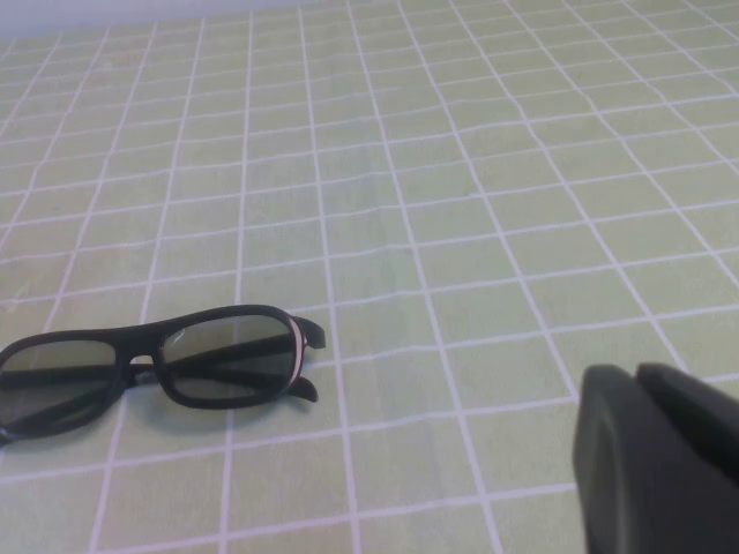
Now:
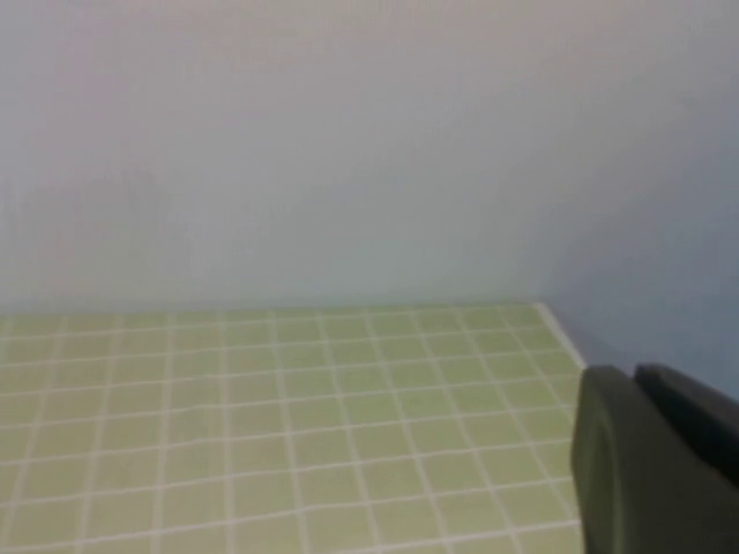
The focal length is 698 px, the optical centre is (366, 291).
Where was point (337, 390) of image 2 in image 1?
[465, 30]
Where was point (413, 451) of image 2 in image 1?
[547, 60]
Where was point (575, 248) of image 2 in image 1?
out of view
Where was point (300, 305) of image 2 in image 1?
out of view
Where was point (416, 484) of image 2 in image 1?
[550, 79]
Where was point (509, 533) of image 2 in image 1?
[651, 102]
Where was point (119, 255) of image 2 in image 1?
out of view
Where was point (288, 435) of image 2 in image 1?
[416, 59]
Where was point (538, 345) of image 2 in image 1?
out of view
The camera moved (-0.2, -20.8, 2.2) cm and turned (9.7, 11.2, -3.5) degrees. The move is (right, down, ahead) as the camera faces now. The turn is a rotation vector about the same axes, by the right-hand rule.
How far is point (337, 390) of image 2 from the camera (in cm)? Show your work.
Same point in image 1: (465, 30)
Lens distortion: small
With the camera's turn undone = (465, 30) rotated by (-9.7, -11.2, 3.5) degrees = (338, 162)
Shift in y = 162 - 390 = -228 px
Pixels from centre = 162 - 291 = -129 px
Depth = (focal length × move down - pixels from centre × move ahead) / shift = (698 × (-20.8) - (-129) × 2.2) / (-228) = (-14518.4 - (-283.8)) / (-228) = -14234.6 / (-228) = 62.4 cm
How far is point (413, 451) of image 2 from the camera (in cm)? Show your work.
Same point in image 1: (547, 60)
Lens distortion: small
With the camera's turn undone = (547, 60) rotated by (-9.7, -11.2, 3.5) degrees = (412, 197)
Shift in y = 197 - 451 = -254 px
Pixels from centre = 197 - 291 = -94 px
Depth = (focal length × move down - pixels from centre × move ahead) / shift = (698 × (-20.8) - (-94) × 2.2) / (-254) = (-14518.4 - (-206.8)) / (-254) = -14311.6 / (-254) = 56.3 cm
